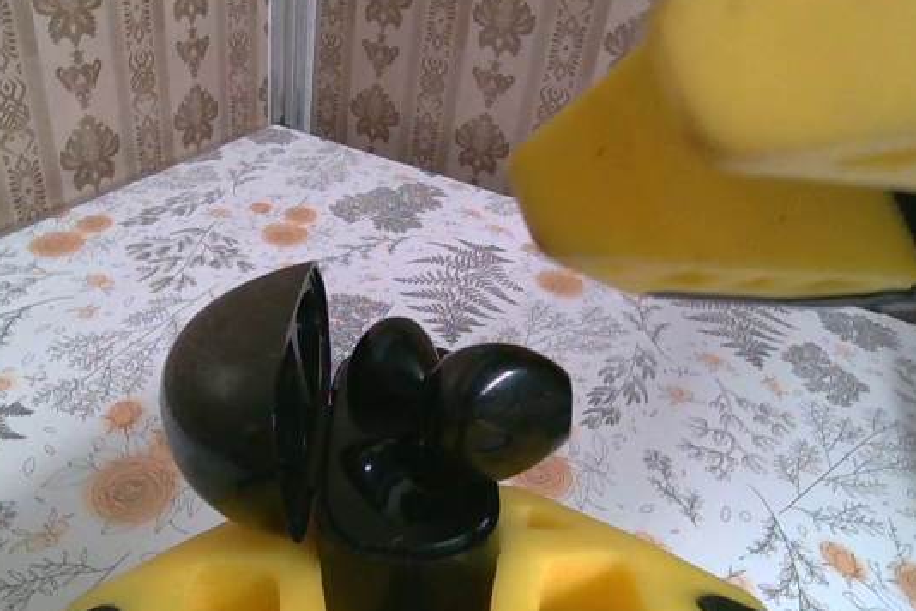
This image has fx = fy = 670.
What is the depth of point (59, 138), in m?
0.594
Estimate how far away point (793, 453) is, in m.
0.416
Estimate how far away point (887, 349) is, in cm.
53.0
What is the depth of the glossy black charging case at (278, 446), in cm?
7.7
